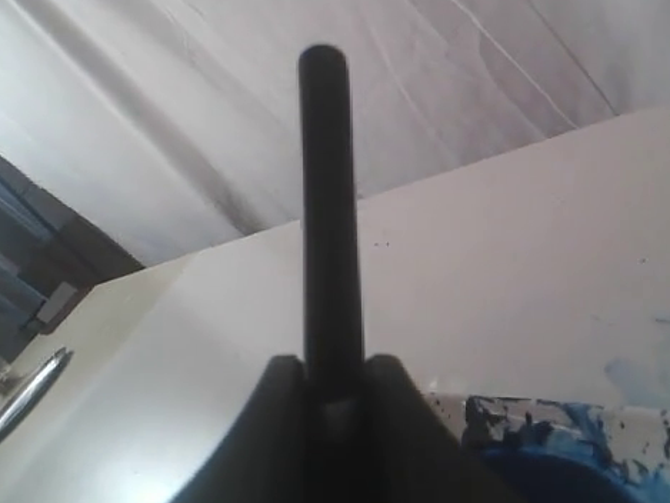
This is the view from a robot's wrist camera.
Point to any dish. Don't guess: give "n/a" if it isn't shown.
(607, 466)
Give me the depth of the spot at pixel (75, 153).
176 cm, roughly.
